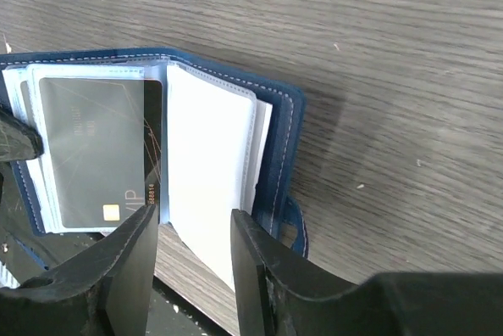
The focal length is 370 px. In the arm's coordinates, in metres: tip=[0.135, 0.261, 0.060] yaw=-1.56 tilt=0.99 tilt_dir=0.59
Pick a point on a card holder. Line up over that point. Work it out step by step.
Card holder: at (276, 210)
Going straight down, the gripper lands at: (215, 211)
Error right in the picture ≈ 0.029 m
Error up in the picture ≈ 0.004 m
Picture right, in the arm's axes = (cos(yaw), sin(yaw)) = (cos(-1.56), sin(-1.56)) = (0.011, -1.000)
Picture up, in the arm's axes = (-sin(yaw), cos(yaw)) = (1.000, 0.011)
Move = error right × picture right + error up × picture up = 0.029 × (0.011, -1.000) + 0.004 × (1.000, 0.011) = (0.004, -0.029) m
Target = tip + move = (0.135, 0.261) + (0.004, -0.029) = (0.139, 0.232) m
Length of the move = √(0.004² + (-0.029)²) = 0.029 m
Lined up before moving (within 0.02 m)? 0.029 ≥ 0.02, so no
